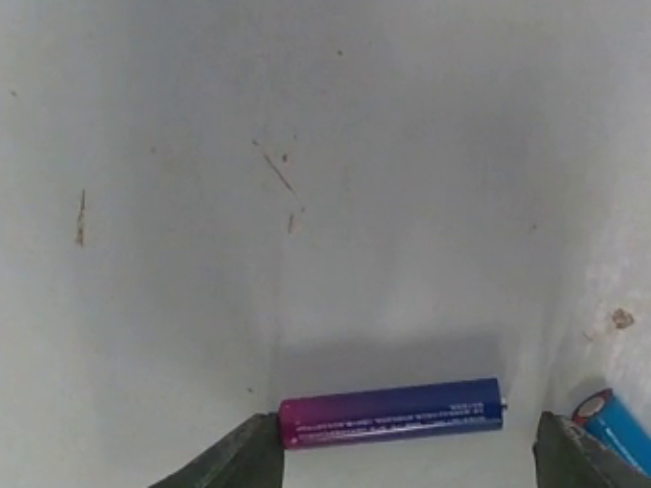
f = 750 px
**Which side of centre, left or right, is the only one the purple battery at pixel (458, 408) is present in?**
Right

**If the arm must grab whichever item is horizontally nearer the left edge of the image, which does it take, the purple battery at pixel (458, 408) or the blue battery at pixel (603, 417)?**
The purple battery

**Which vertical edge of the picture, left or right, is furthest from the blue battery at pixel (603, 417)?**
Left

